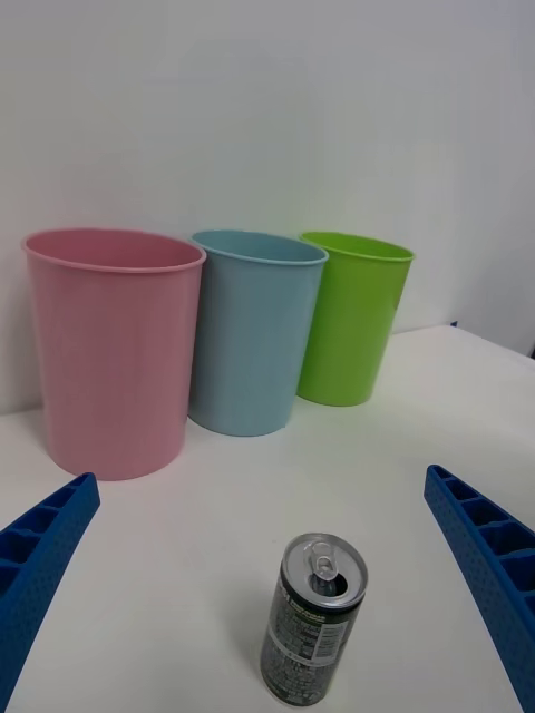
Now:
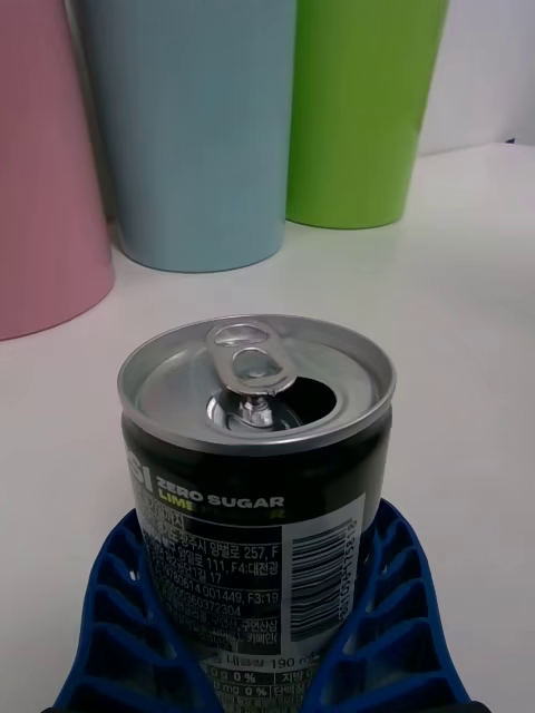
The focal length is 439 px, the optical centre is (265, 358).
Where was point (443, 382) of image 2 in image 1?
[390, 533]
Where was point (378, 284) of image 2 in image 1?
[355, 456]
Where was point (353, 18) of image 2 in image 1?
[348, 295]
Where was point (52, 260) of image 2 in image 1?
[167, 436]
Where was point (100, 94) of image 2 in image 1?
[201, 335]
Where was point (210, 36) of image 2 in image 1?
[272, 321]
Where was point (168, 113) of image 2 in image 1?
[241, 353]
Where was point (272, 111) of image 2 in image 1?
[299, 351]
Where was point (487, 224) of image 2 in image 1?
[428, 408]
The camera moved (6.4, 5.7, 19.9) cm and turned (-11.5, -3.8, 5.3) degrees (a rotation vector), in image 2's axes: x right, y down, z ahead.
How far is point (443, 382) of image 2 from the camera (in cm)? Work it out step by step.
Match in image 1: (390, 533)
Lens distortion: small
Corrected for the turn = (390, 533) rotated by (11.5, 3.8, -5.3) degrees = (426, 427)
Disparity in y = 427 − 382 = 45 px
Pixels from centre = 427 − 358 = 69 px
Depth = (focal length × move down − pixels from centre × move ahead) / disparity = (439 × 5.7 − 69 × 19.9) / 45 = (2502.3 − 1373.1) / 45 = 1129.2 / 45 = 25.1 cm
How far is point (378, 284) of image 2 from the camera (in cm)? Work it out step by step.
Match in image 1: (355, 456)
Lens distortion: small
Corrected for the turn = (355, 456) rotated by (11.5, 3.8, -5.3) degrees = (388, 357)
Disparity in y = 357 − 284 = 73 px
Pixels from centre = 357 − 358 = -1 px
Depth = (focal length × move down − pixels from centre × move ahead) / disparity = (439 × 5.7 − (-1) × 19.9) / 73 = (2502.3 − (-19.9)) / 73 = 2522.2 / 73 = 34.6 cm
